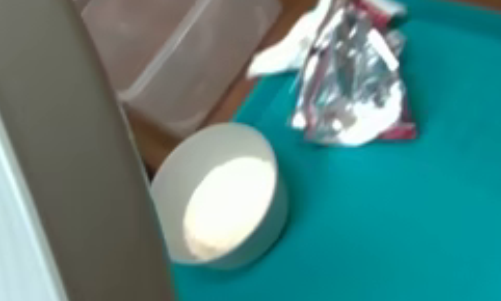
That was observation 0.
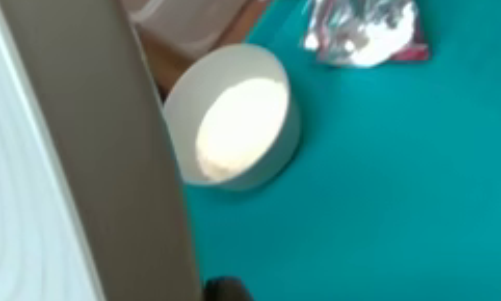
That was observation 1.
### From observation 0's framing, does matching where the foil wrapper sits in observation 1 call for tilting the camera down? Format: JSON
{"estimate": "yes"}

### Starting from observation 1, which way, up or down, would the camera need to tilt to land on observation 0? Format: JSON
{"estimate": "up"}

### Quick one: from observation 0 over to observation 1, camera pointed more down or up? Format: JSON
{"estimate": "down"}

